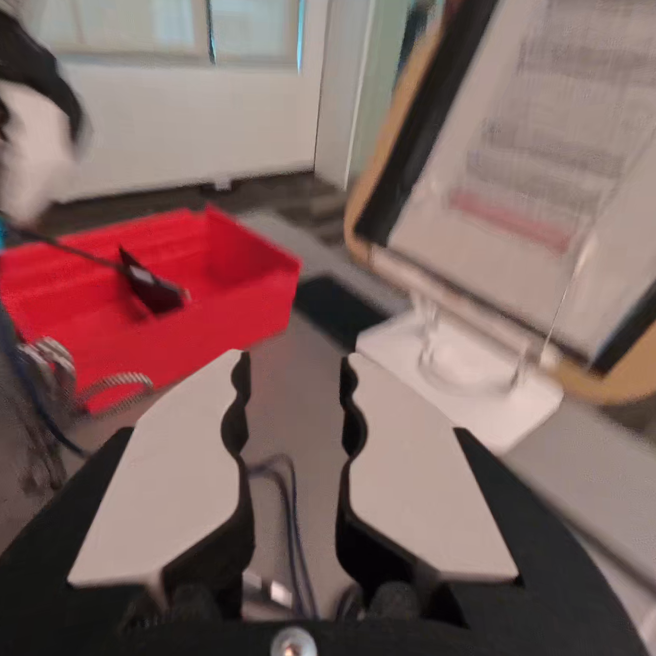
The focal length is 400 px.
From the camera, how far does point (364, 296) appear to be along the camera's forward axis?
65.1 centimetres

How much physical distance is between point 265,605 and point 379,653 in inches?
11.30

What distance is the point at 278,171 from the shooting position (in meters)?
3.498

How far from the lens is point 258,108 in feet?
10.273

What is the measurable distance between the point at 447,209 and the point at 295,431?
0.265m

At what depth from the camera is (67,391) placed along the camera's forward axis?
7.58 inches

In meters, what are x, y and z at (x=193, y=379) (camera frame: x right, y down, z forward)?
(-0.038, 0.015, 0.107)

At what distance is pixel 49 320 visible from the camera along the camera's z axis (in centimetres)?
49.0

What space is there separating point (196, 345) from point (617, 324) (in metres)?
0.379

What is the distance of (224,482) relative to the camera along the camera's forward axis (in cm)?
7.5

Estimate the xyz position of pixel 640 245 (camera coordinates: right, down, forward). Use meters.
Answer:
(0.219, -0.054, 0.310)

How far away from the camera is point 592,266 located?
32.7 cm

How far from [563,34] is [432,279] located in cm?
19.9

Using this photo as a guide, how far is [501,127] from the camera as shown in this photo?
37.6cm

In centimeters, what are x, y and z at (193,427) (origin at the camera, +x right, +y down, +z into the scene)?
(-3.2, 2.4, 8.9)

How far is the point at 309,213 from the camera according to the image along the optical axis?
9.541 feet
